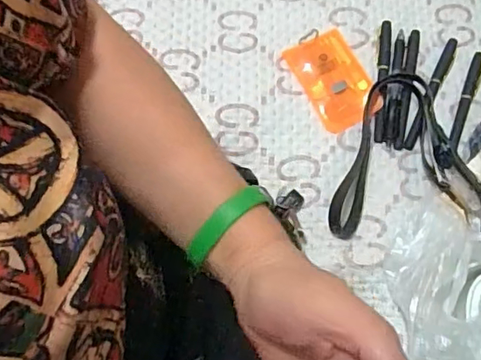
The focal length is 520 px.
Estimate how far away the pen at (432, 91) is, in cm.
57.1
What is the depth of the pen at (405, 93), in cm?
57.2
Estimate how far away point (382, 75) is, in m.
0.57
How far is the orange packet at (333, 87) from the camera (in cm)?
57.1
